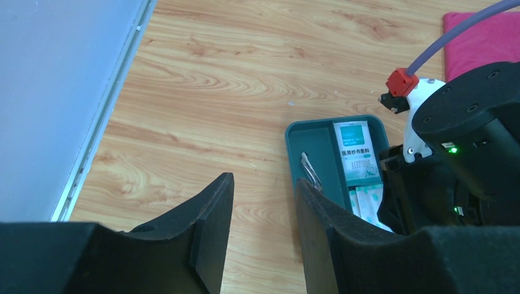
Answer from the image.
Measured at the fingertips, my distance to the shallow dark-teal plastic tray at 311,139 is 29 centimeters.
